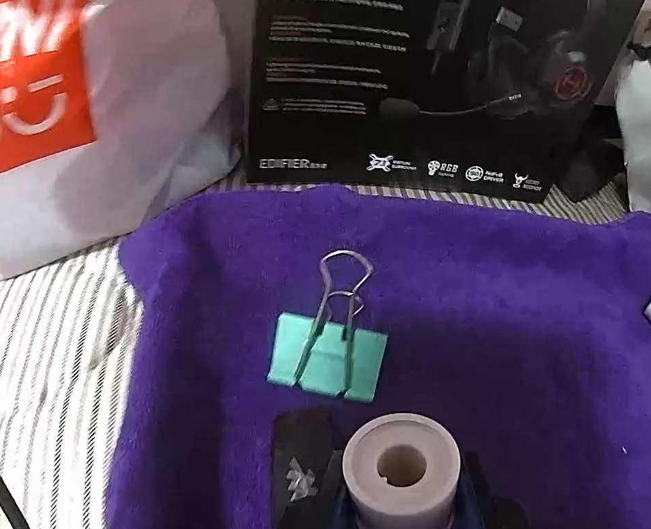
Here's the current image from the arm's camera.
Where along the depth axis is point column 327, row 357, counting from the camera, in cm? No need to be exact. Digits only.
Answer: 15
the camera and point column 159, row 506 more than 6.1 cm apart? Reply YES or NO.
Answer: YES.
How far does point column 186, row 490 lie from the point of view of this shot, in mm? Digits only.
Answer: 114
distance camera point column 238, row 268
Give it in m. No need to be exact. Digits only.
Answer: 0.18
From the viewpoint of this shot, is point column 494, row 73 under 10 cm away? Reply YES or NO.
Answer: NO.
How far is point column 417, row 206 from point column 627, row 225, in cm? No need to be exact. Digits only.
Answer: 15
